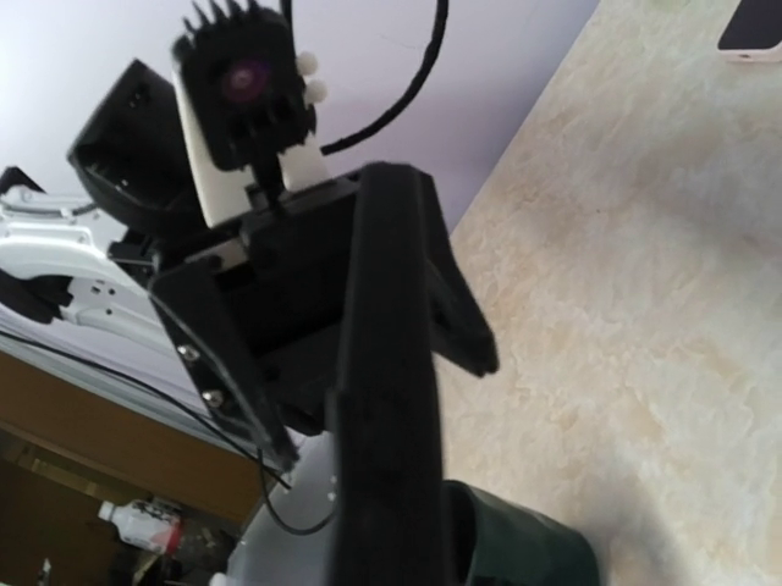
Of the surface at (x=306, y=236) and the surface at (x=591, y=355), the surface at (x=306, y=236) is higher.
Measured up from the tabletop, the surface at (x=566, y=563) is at 26 mm.
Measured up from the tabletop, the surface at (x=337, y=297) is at 192 mm.
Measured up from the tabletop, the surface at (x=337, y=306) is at 191 mm.
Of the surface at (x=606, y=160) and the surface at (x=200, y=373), the surface at (x=200, y=373) is higher.
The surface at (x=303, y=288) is 206 mm above the tabletop.
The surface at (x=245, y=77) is 258 mm above the tabletop.
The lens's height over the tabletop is 244 mm.
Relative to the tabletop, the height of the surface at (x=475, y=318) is 167 mm.
